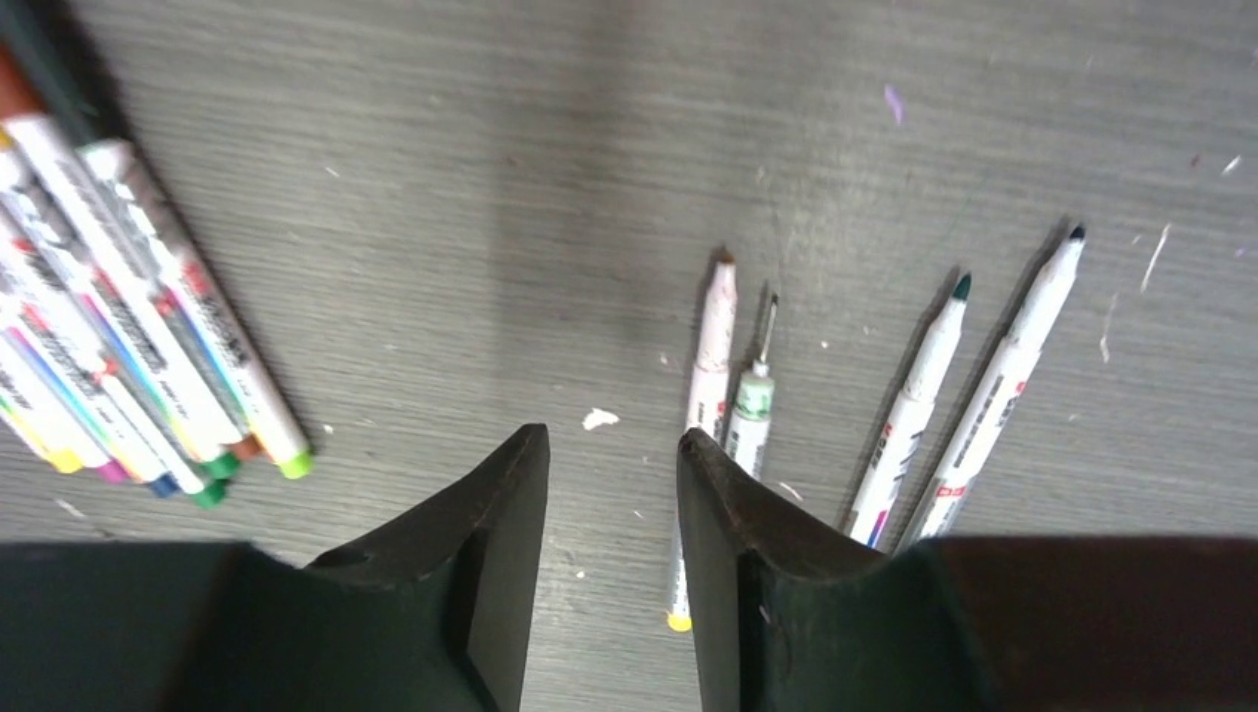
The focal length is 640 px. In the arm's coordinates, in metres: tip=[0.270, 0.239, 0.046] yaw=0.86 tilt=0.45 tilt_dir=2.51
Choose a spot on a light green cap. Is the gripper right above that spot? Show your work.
Light green cap: pixel (294, 467)
Going straight down, the gripper lands at: (614, 373)
Gap right in the image ≈ -0.096 m
Gap up in the image ≈ -0.030 m
Image right, in the arm's axes = (cos(yaw), sin(yaw)) = (cos(0.86), sin(0.86)) = (0.652, 0.758)
Image up, in the arm's axes = (-sin(yaw), cos(yaw)) = (-0.758, 0.652)
Move = gap right × image right + gap up × image up = -0.096 × (0.652, 0.758) + (-0.030) × (-0.758, 0.652) = (-0.040, -0.092) m
Goal = tip + move = (0.270, 0.239) + (-0.040, -0.092) = (0.230, 0.147) m
Length of the move = √((-0.040)² + (-0.092)²) = 0.100 m
Lined up (within 0.02 m)? 0.100 ≥ 0.02, so no
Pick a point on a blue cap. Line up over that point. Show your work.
Blue cap: pixel (163, 485)
Going straight down, the gripper lands at: (614, 373)
Gap right in the image ≈ -0.139 m
Gap up in the image ≈ -0.038 m
Image right, in the arm's axes = (cos(yaw), sin(yaw)) = (cos(0.86), sin(0.86)) = (0.652, 0.758)
Image up, in the arm's axes = (-sin(yaw), cos(yaw)) = (-0.758, 0.652)
Move = gap right × image right + gap up × image up = -0.139 × (0.652, 0.758) + (-0.038) × (-0.758, 0.652) = (-0.062, -0.130) m
Goal = tip + move = (0.270, 0.239) + (-0.062, -0.130) = (0.208, 0.109) m
Length of the move = √((-0.062)² + (-0.130)²) = 0.144 m
Lined up before moving (within 0.02 m)? 0.144 ≥ 0.02, so no
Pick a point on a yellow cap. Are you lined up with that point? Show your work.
Yellow cap: pixel (63, 460)
Going straight down, the gripper lands at: (614, 373)
Gap right in the image ≈ -0.167 m
Gap up in the image ≈ -0.029 m
Image right, in the arm's axes = (cos(yaw), sin(yaw)) = (cos(0.86), sin(0.86)) = (0.652, 0.758)
Image up, in the arm's axes = (-sin(yaw), cos(yaw)) = (-0.758, 0.652)
Move = gap right × image right + gap up × image up = -0.167 × (0.652, 0.758) + (-0.029) × (-0.758, 0.652) = (-0.087, -0.145) m
Goal = tip + move = (0.270, 0.239) + (-0.087, -0.145) = (0.183, 0.094) m
Length of the move = √((-0.087)² + (-0.145)²) = 0.169 m
Lined up (within 0.02 m)? 0.169 ≥ 0.02, so no
